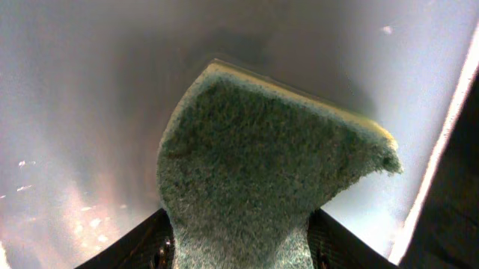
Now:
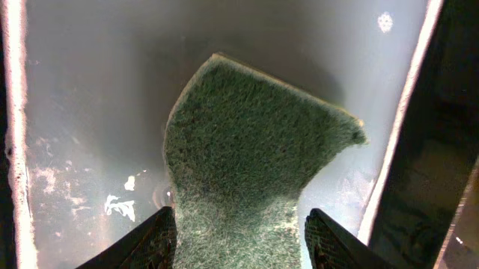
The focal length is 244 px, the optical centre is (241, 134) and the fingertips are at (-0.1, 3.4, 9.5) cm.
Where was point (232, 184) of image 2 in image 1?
[241, 224]
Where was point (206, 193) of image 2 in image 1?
[210, 231]
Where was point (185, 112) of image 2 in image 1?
[178, 141]
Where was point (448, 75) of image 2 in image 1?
out of view
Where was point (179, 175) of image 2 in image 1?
[177, 211]
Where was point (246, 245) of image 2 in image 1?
out of view
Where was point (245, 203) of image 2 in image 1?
[257, 244]
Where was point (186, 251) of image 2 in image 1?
out of view
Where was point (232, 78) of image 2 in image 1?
[235, 98]
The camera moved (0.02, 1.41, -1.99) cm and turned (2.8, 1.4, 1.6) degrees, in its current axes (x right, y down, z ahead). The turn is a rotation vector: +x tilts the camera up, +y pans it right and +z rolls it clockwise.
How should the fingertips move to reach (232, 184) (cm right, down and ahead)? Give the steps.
In image 1: (241, 224)
Lens distortion: small
Corrected for the turn = (241, 224) rotated by (-2.8, -1.4, -1.6) degrees = (238, 238)
Shift in y = 238 - 184 = 54 px
Pixels from centre = 238 - 134 = 104 px
Depth = (focal length × move down - pixels from centre × move ahead) / shift = (244 × 1.41 - 104 × (-1.99)) / 54 = (344.04 - (-206.96)) / 54 = 551 / 54 = 10.2 cm
Right of the camera = (x - centre x) × depth / focal length = (232 - 241) × 10.2 / 244 = -0.4 cm
Down from the camera = (y - centre y) × depth / focal length = (184 - 134) × 10.2 / 244 = 2.1 cm
From the fingertips = (right, down, depth) - fingertips = (-0.4, 2.1, 10.2) - (-0.1, 3.4, 9.5) = (-0.3, -1.3, 0.7) cm
Would the fingertips close on that exact spot? maybe
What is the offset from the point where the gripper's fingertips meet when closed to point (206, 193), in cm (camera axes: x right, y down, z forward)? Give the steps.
In image 1: (210, 231)
Lens distortion: small
Corrected for the turn = (210, 231) rotated by (-2.8, -1.4, -1.6) degrees = (206, 246)
Shift in y = 246 - 193 = 53 px
Pixels from centre = 246 - 134 = 112 px
Depth = (focal length × move down - pixels from centre × move ahead) / shift = (244 × 1.41 - 112 × (-1.99)) / 53 = (344.04 - (-222.88)) / 53 = 566.92 / 53 = 10.7 cm
Right of the camera = (x - centre x) × depth / focal length = (206 - 241) × 10.7 / 244 = -1.5 cm
Down from the camera = (y - centre y) × depth / focal length = (193 - 134) × 10.7 / 244 = 2.6 cm
From the fingertips = (right, down, depth) - fingertips = (-1.5, 2.6, 10.7) - (-0.1, 3.4, 9.5) = (-1.4, -0.8, 1.2) cm
Would the fingertips close on that exact spot? maybe
